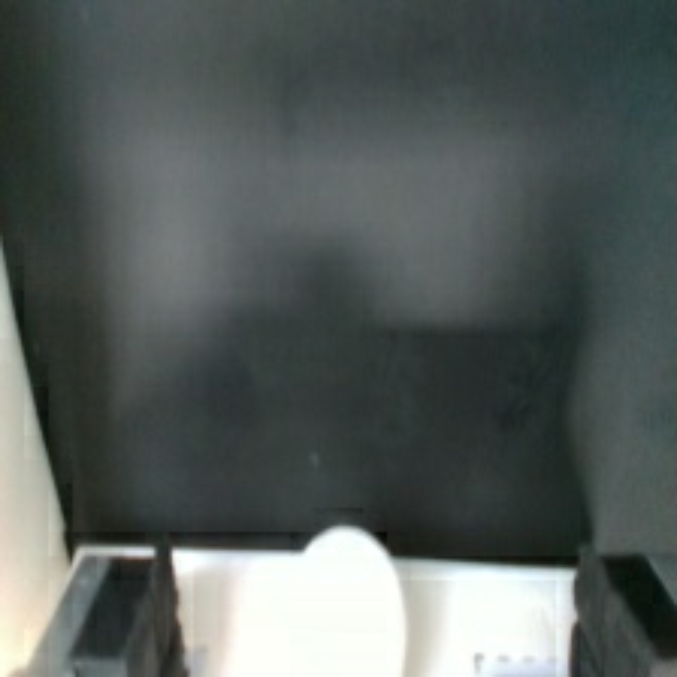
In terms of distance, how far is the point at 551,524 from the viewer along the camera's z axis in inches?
4.01

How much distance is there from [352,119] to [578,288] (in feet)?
0.147

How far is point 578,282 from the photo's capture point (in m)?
0.086

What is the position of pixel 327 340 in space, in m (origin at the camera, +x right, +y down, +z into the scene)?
(-0.003, 0.001, 0.089)

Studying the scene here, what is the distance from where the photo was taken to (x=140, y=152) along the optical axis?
0.260 ft

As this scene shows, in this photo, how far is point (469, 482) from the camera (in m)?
0.099

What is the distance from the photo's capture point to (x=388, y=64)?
76mm

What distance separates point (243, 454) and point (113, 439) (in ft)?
0.084

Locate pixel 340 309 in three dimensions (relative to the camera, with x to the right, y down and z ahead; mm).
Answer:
(-1, -2, 88)

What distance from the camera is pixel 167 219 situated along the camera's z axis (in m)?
0.083

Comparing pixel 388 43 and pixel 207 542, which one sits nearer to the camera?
pixel 388 43

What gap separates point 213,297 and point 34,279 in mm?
32

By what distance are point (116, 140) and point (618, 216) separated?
85 millimetres

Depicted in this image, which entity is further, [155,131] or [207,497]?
[207,497]

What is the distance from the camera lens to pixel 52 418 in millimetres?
94

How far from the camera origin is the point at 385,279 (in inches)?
3.39

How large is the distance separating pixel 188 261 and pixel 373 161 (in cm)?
3.4

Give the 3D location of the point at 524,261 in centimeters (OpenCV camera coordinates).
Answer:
(3.2, -0.7, 8.5)

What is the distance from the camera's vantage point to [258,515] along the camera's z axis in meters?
0.100

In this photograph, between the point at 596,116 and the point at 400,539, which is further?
the point at 400,539

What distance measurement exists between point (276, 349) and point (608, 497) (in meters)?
0.071
